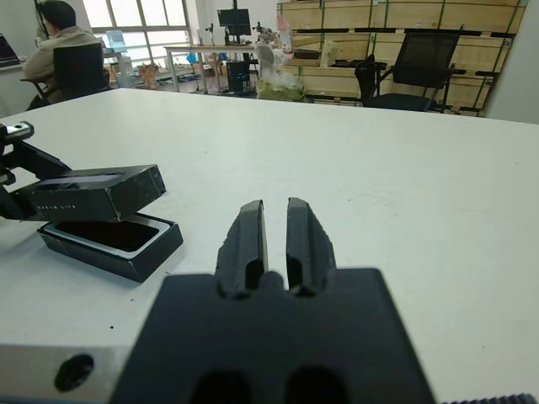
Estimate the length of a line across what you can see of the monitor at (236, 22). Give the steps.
Real size ≈ 37.1 cm
Endpoints: (220, 22), (249, 22)
Size in pixels = 249 - 220 = 29 px
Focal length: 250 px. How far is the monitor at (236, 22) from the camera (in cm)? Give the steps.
Distance from the camera = focal length × real size / size in pixels = 250 × 37.1 / 29 = 319.8 cm
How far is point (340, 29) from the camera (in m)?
2.17
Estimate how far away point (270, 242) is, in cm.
21.4
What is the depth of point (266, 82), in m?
2.34
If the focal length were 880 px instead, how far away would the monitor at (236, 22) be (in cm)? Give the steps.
Distance from the camera = focal length × real size / size in pixels = 880 × 37.1 / 29 = 1125.8 cm
